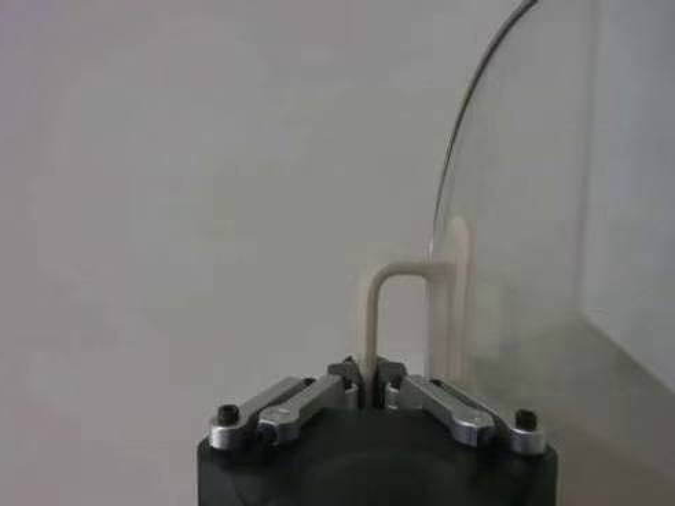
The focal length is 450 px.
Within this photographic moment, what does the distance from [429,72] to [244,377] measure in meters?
0.485

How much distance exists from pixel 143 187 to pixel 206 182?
0.089m

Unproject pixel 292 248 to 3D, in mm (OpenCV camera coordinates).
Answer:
(-61, -7, 617)

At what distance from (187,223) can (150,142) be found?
115 millimetres

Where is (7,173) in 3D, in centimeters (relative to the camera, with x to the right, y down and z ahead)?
(-43.9, -10.5, 60.6)

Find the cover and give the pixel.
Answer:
[620,208]

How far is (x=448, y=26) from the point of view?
1.723 feet

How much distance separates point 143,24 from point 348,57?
0.252 meters

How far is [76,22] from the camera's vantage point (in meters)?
0.553

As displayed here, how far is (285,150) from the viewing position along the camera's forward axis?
1.910ft

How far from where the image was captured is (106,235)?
63.4 centimetres

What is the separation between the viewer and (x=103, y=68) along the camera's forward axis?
0.568 metres

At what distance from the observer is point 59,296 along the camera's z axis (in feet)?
2.111

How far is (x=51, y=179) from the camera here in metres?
0.606

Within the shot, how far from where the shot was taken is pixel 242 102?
1.875 feet

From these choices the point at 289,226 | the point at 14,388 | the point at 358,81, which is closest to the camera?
the point at 358,81

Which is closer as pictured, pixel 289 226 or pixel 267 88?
pixel 267 88

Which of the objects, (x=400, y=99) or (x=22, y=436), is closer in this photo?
(x=400, y=99)
